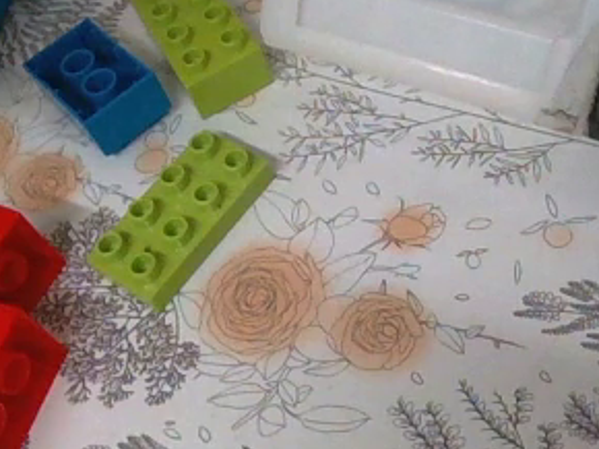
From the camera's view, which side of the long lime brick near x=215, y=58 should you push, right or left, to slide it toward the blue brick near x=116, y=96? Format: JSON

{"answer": "right"}

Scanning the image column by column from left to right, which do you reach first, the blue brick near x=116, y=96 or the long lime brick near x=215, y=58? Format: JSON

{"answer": "the blue brick"}

